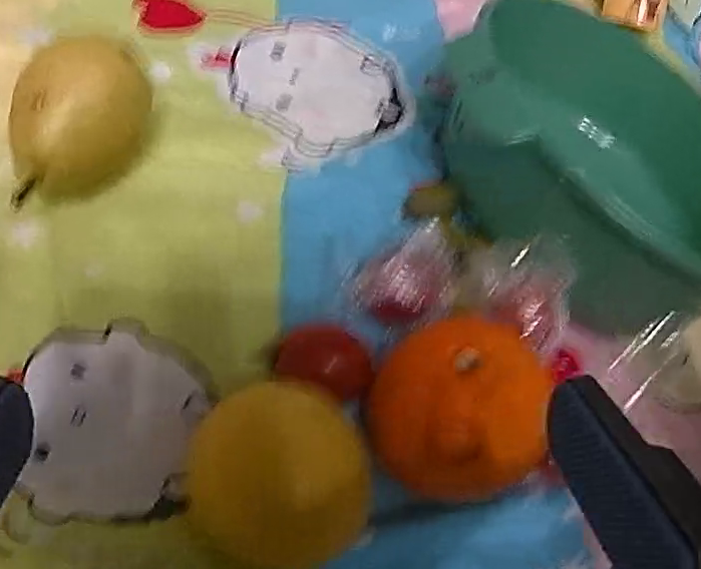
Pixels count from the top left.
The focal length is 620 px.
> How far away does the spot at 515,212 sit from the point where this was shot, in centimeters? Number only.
24.9
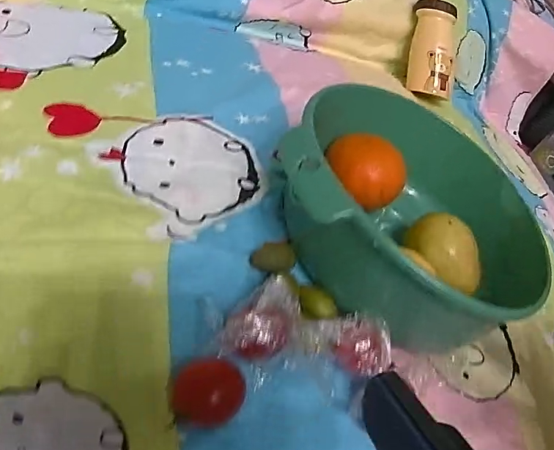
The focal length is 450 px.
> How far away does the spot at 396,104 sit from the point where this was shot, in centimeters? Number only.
35.3
